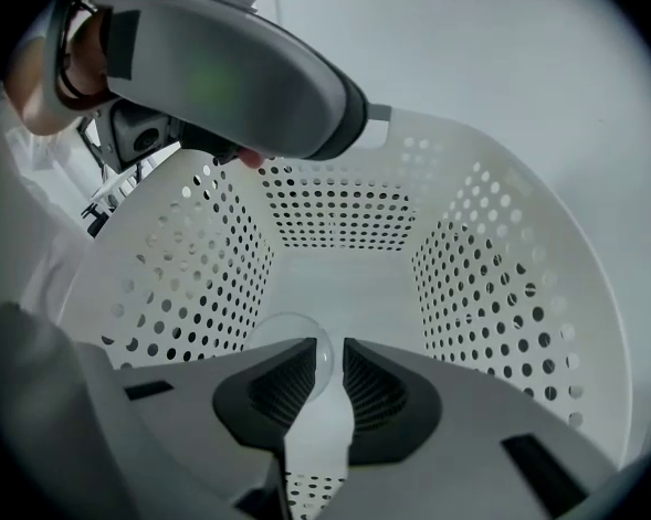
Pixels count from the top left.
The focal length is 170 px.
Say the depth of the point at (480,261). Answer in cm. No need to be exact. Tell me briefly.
The distance from the camera to the point at (480,261) is 11 centimetres.

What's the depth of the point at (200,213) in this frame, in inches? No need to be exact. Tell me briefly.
The point at (200,213) lies at roughly 5 inches from the camera.

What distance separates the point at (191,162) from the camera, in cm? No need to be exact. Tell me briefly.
Along the camera's viewing axis, the point at (191,162) is 10 centimetres out.

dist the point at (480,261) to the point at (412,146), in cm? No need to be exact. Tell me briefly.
Measured point to point, the point at (480,261) and the point at (412,146) are 12 centimetres apart.

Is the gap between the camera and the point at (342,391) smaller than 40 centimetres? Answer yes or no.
Yes.

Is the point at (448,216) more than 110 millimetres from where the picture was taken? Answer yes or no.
Yes.

